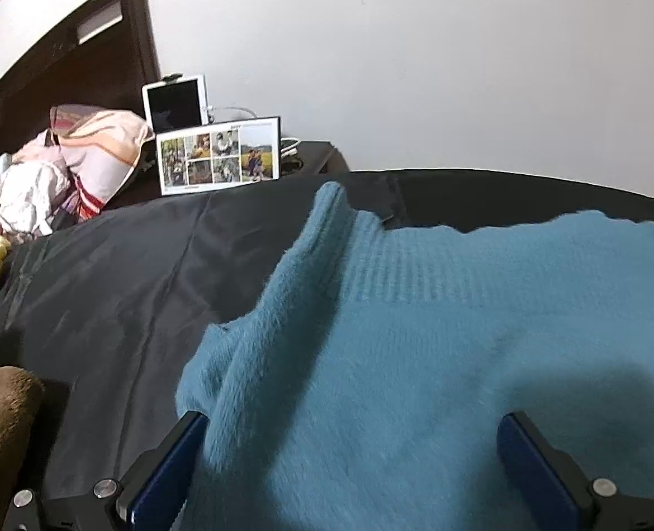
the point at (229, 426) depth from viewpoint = 9.8 cm
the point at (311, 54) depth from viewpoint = 69.0 cm
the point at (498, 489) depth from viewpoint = 8.2 cm
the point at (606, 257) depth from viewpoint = 16.7 cm
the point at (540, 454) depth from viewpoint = 7.0 cm
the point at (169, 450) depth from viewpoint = 7.9 cm
